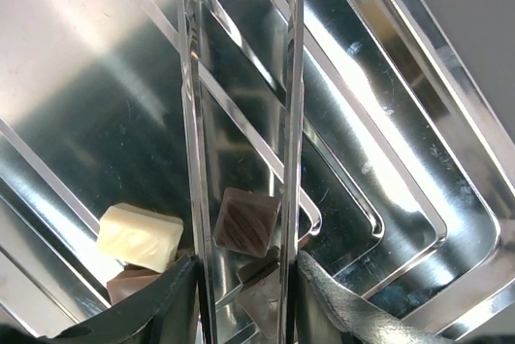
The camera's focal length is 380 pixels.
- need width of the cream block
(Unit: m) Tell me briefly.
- The cream block has a width of 0.035 meters.
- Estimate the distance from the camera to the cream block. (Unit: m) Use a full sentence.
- Relative to the camera, the cream block sits at a depth of 0.167 meters.
